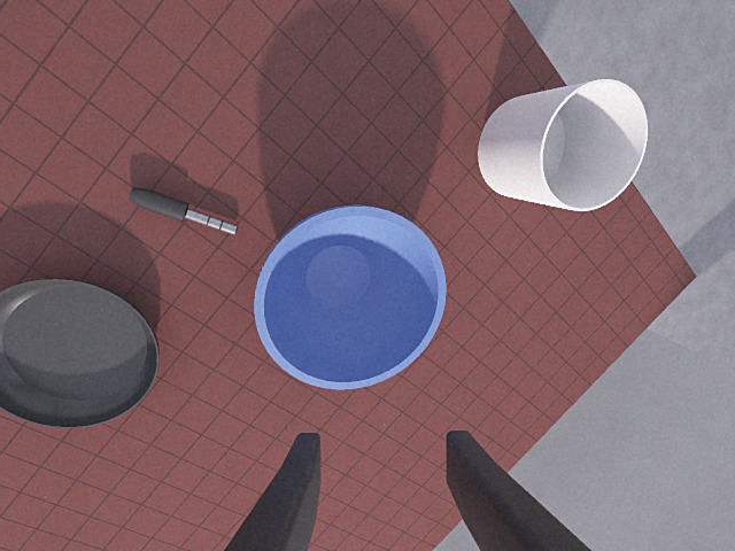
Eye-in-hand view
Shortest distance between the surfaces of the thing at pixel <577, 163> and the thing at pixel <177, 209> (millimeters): 164
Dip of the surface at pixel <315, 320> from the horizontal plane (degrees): 45
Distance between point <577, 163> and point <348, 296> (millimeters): 178
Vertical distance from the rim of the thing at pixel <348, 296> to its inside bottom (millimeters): 49
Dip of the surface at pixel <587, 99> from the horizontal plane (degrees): 90
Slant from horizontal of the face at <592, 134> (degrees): 90
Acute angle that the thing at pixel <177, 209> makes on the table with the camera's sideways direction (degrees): 24
